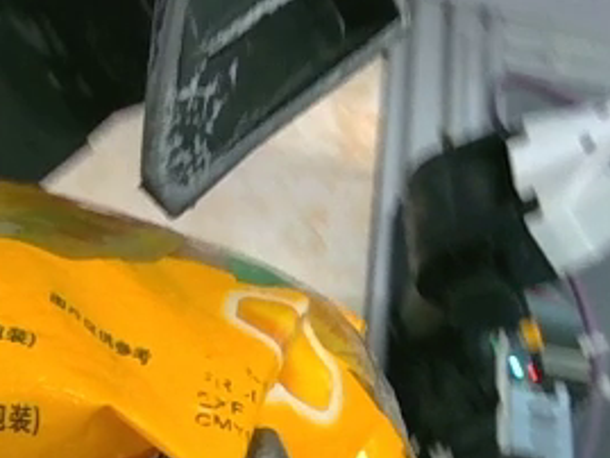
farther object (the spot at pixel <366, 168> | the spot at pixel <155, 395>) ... the spot at pixel <366, 168>
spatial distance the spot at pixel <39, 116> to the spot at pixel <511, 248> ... 26.9 centimetres
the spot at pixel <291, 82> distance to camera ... 23.4 centimetres
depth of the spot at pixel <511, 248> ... 49.2 centimetres
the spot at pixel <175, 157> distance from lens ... 20.7 centimetres
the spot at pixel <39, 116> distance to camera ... 30.0 centimetres
